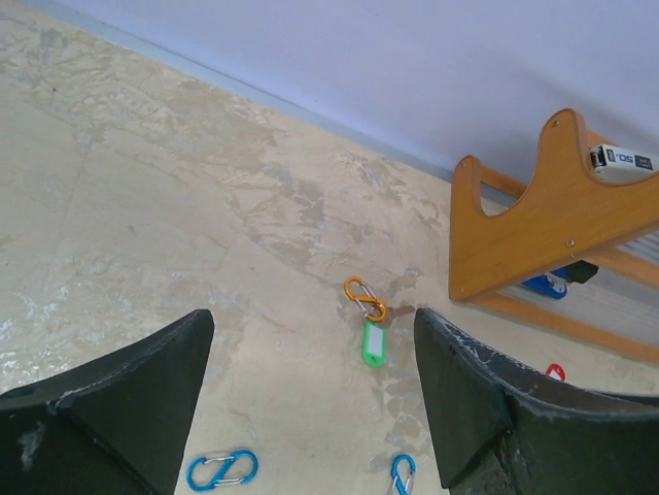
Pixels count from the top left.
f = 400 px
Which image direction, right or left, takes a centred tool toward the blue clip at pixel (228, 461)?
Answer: left
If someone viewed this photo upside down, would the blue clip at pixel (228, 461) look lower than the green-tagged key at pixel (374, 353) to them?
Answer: no
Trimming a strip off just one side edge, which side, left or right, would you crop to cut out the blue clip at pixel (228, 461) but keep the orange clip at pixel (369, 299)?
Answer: left
